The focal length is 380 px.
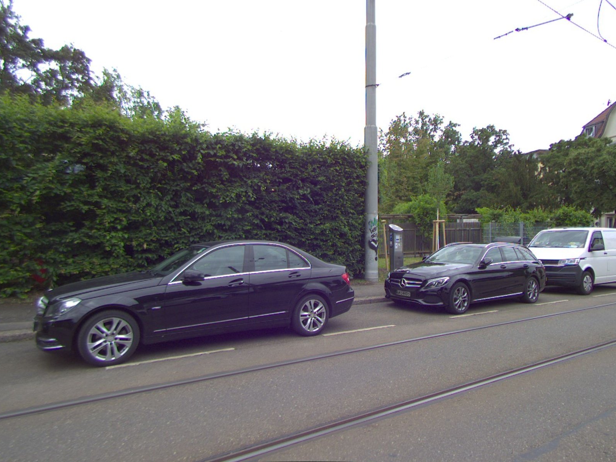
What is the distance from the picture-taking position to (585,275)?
35.5 feet

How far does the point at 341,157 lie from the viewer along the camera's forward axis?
1098 cm

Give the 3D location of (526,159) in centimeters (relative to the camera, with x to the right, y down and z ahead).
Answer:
(2284, -717, 3950)

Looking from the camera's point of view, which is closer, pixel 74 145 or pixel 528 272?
pixel 74 145

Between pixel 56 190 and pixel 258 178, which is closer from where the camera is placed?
pixel 56 190

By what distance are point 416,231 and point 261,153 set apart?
44.8 feet

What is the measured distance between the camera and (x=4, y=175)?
7011mm

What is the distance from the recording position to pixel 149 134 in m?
8.29

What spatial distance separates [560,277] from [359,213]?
6024 millimetres

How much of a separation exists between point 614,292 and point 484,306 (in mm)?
4560

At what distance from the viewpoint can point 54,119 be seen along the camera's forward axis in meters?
7.55

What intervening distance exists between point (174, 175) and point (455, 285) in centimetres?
650

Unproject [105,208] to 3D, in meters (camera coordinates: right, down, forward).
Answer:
(-4.16, -0.45, 7.86)

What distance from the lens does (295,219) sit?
10074mm

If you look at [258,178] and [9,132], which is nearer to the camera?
[9,132]

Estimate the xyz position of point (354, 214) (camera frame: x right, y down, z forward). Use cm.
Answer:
(138, -46, 1124)

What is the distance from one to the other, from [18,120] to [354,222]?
8.20 metres

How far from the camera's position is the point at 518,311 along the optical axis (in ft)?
24.3

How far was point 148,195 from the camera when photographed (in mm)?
8251

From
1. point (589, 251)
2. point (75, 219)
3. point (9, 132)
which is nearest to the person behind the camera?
point (9, 132)

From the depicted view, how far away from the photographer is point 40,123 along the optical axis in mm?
7440

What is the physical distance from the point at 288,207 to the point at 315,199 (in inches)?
31.3

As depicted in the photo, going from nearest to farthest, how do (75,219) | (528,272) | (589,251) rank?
1. (75,219)
2. (528,272)
3. (589,251)
